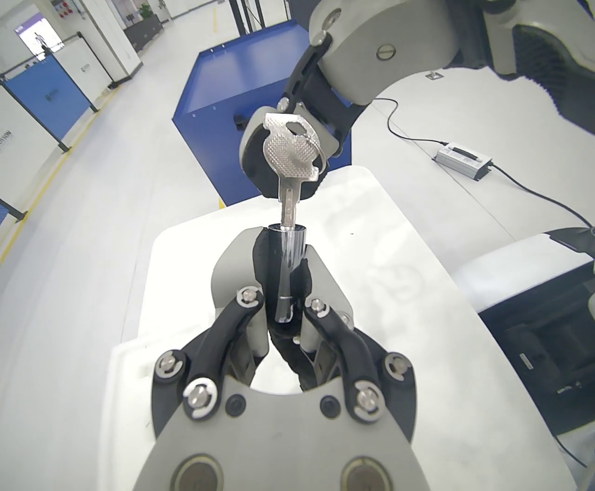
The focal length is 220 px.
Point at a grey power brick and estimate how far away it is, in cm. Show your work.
Pixel: (463, 160)
Edge pixels: (440, 149), (488, 171)
Span in the image = sqrt((488 - 440)**2 + (171 - 149)**2) = 53 px
True span ~ 28.5 cm
Distance = focal length * true span / span in the image = 220 * 28.5 / 53 = 118.3 cm
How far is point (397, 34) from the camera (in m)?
0.089
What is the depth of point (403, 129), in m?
1.582
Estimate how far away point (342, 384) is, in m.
0.067
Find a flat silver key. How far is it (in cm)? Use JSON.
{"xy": [291, 148], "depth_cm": 10.1}
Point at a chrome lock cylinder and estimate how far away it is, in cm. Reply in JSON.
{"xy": [288, 273], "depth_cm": 11.6}
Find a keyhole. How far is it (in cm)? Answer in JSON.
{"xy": [288, 227], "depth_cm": 11.4}
